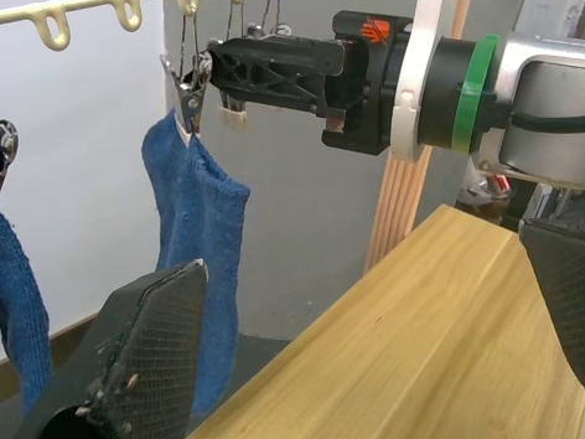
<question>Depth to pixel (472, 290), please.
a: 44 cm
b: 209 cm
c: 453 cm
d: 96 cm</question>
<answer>a</answer>
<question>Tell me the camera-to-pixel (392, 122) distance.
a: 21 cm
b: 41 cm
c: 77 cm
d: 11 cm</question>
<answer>a</answer>
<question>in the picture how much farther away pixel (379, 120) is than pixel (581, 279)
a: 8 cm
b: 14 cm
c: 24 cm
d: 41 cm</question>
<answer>b</answer>
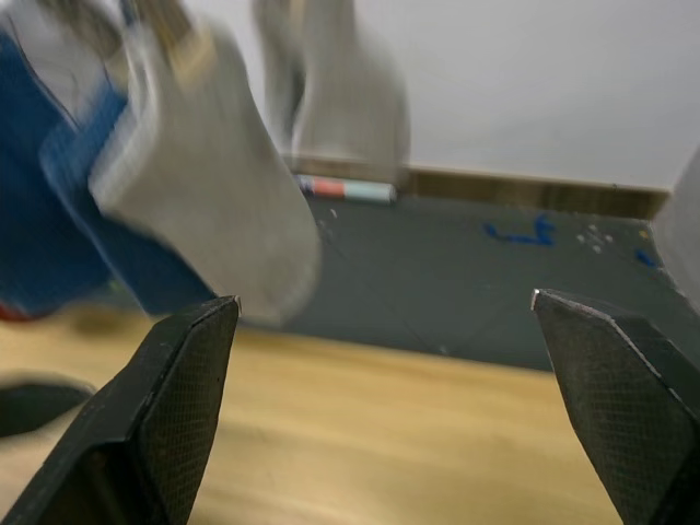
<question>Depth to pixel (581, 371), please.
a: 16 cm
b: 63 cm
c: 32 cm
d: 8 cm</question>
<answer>d</answer>
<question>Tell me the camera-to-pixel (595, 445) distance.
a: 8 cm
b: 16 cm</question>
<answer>a</answer>
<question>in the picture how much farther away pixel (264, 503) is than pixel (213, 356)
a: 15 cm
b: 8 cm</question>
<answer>a</answer>
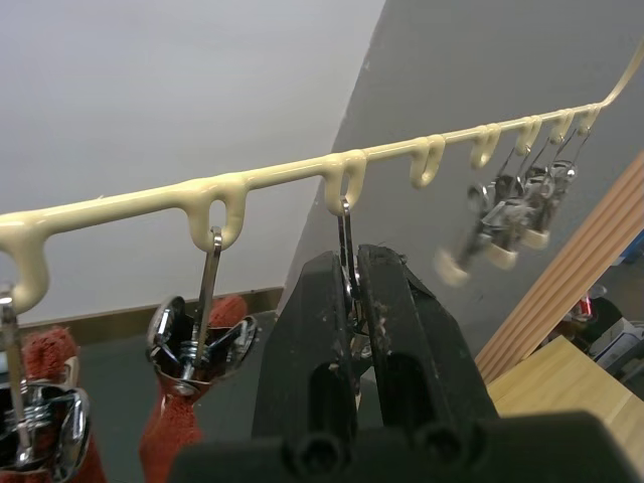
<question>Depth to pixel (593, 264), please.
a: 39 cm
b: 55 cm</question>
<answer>a</answer>
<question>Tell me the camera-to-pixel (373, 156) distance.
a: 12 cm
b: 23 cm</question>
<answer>a</answer>
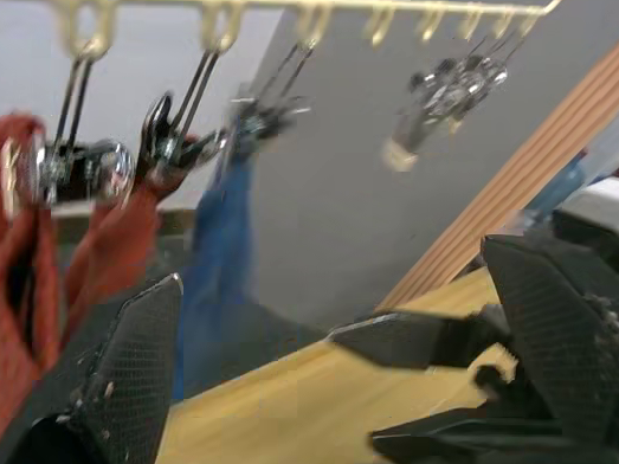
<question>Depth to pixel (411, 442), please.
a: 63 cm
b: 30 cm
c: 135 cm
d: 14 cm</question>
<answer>d</answer>
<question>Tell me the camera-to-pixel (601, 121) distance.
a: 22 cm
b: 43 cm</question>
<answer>b</answer>
